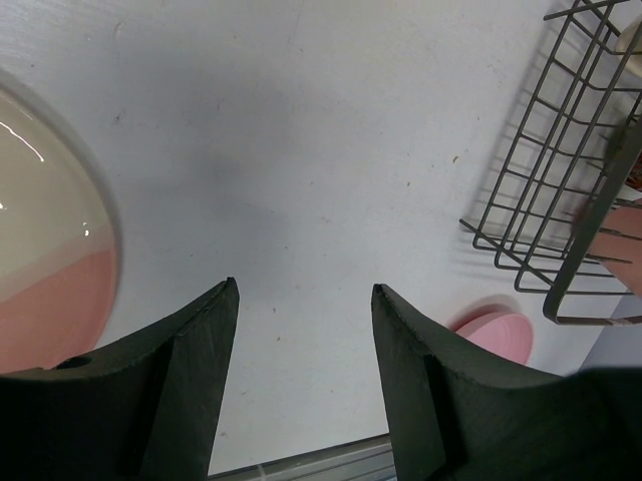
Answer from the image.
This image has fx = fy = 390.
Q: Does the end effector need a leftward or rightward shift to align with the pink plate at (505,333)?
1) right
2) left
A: 1) right
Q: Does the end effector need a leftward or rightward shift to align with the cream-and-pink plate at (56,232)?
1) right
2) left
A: 2) left
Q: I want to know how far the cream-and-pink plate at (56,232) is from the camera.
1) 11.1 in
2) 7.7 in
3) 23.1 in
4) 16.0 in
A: 2) 7.7 in
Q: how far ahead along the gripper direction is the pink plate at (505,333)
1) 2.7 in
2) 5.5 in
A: 2) 5.5 in
